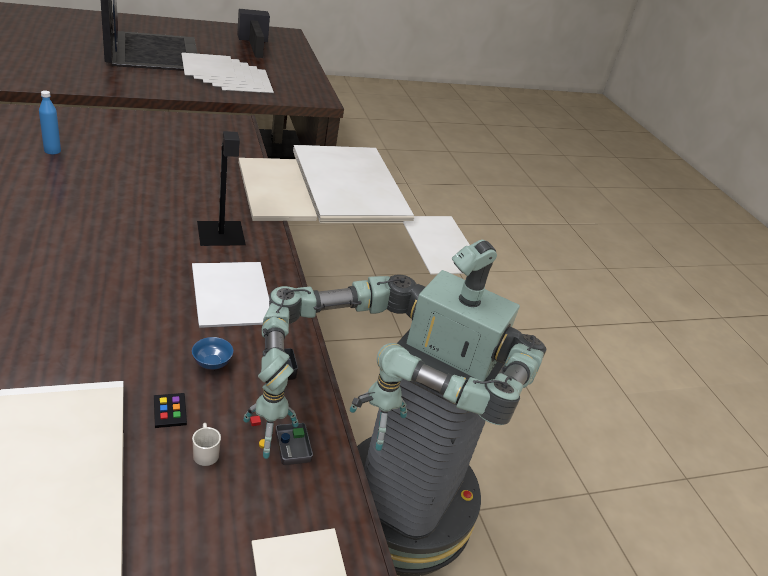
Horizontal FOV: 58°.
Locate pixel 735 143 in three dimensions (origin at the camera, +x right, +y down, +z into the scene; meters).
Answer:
(3.008, -1.237, 5.904)

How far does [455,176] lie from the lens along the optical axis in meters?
5.37

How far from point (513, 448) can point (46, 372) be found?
2052mm

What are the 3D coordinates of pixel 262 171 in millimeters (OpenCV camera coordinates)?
(-573, -549, 3252)

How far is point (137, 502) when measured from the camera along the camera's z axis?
1805 millimetres

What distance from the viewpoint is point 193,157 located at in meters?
3.30

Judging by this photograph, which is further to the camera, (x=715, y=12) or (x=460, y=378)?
(x=715, y=12)

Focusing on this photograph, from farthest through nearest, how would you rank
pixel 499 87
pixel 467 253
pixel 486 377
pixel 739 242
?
pixel 499 87 > pixel 739 242 > pixel 486 377 > pixel 467 253

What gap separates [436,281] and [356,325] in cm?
164.8

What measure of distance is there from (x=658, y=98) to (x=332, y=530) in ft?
20.40

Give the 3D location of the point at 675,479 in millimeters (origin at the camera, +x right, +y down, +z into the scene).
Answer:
(1378, 905, 3261)

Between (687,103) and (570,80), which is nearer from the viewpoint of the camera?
(687,103)

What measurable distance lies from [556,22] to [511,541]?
18.477 feet

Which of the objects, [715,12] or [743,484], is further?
[715,12]

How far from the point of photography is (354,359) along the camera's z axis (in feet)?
11.57

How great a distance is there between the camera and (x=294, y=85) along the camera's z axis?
4270 mm

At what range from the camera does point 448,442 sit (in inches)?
85.08

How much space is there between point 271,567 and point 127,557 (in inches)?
13.76

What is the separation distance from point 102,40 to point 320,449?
134.11 inches

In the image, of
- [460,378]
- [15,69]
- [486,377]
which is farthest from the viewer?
[15,69]

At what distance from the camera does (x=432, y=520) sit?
7.968ft

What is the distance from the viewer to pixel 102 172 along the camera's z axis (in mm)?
3048

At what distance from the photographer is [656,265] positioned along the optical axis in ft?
15.83
